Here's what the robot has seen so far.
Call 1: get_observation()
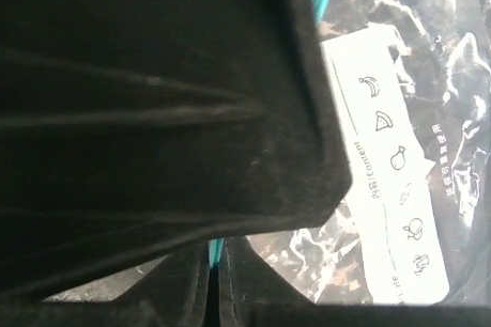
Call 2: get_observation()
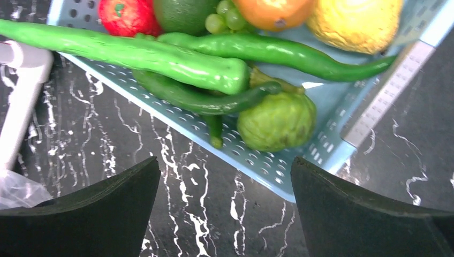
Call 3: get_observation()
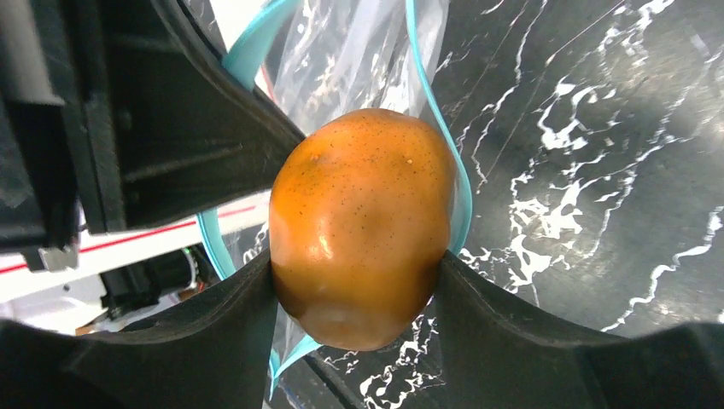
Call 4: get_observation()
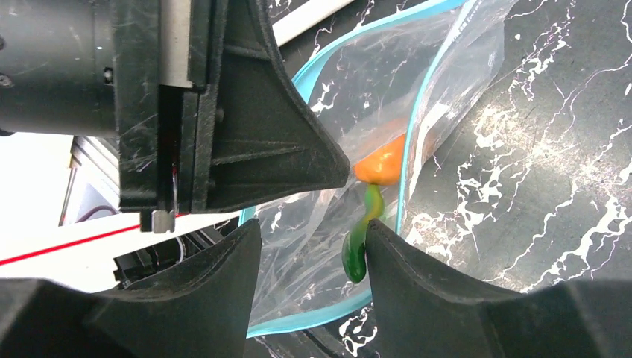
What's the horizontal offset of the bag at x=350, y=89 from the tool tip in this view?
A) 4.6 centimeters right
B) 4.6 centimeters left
A) 4.6 centimeters right
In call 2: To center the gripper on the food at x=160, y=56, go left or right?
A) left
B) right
A) left
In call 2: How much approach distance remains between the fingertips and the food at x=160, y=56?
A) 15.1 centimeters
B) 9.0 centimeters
B) 9.0 centimeters
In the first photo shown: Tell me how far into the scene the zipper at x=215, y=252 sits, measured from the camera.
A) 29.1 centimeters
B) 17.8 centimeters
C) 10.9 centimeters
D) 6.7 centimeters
C) 10.9 centimeters
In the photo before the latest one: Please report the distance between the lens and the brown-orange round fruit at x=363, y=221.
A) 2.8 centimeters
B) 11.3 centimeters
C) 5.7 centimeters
B) 11.3 centimeters
